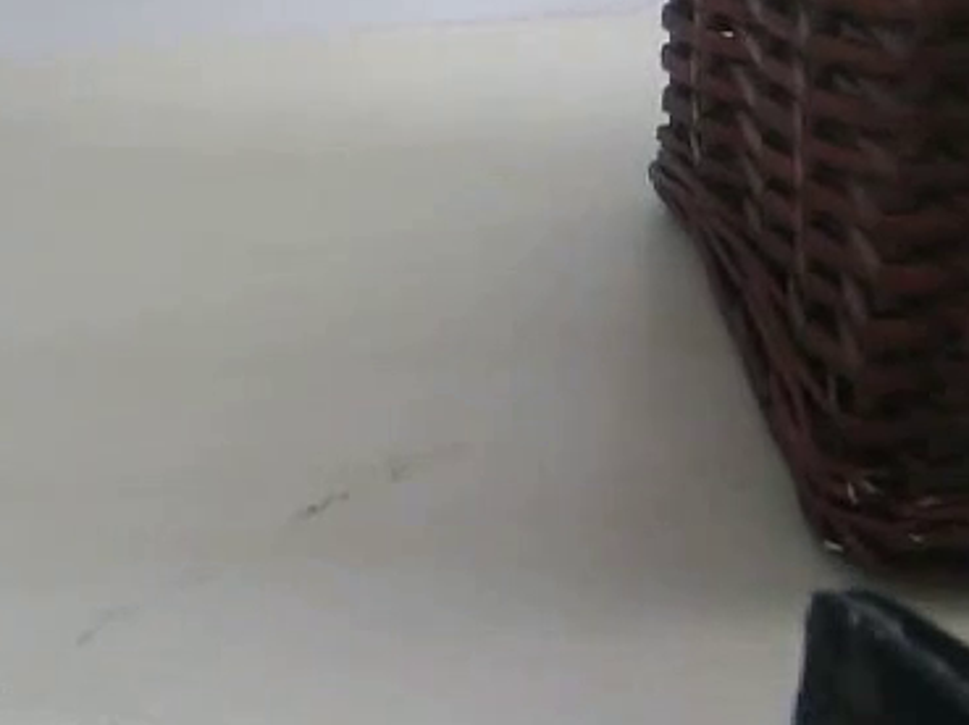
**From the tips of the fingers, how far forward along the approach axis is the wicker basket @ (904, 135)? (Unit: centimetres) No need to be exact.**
19

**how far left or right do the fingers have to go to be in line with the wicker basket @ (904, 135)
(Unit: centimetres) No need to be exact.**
13 to the right

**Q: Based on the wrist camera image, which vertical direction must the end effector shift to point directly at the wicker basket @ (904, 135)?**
up

